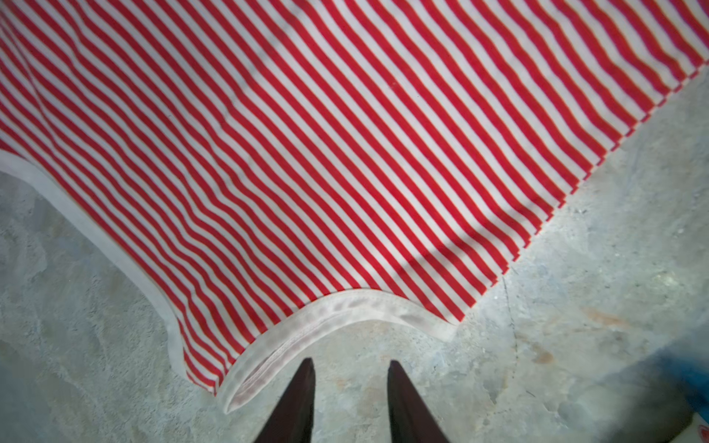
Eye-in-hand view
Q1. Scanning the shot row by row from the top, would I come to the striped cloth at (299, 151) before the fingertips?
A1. yes

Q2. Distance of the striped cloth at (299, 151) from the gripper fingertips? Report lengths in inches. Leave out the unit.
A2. 4.6

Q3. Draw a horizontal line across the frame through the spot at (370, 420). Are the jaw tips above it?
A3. yes

